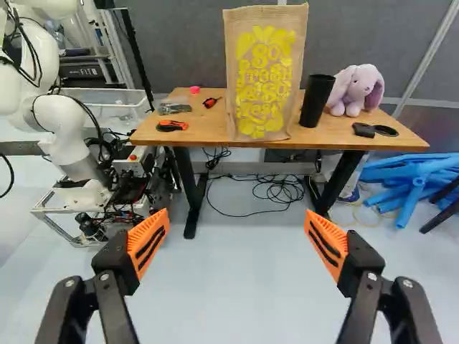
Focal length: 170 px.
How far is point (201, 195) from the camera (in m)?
1.27
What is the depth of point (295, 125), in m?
0.67
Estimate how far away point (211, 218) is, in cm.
117.2
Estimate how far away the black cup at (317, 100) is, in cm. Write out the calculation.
Actual span ~ 7.7 cm
Edge pixels: (304, 96), (325, 104)
Span in the image = sqrt((325 - 304)**2 + (104 - 96)**2) = 22 px
Depth = focal length * actual span / span in the image = 170 * 7.7 / 22 = 59.5 cm
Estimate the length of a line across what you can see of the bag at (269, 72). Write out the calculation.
Actual span ~ 21.0 cm
Edge pixels: (226, 74), (301, 71)
Span in the image = sqrt((301 - 226)**2 + (74 - 71)**2) = 75 px
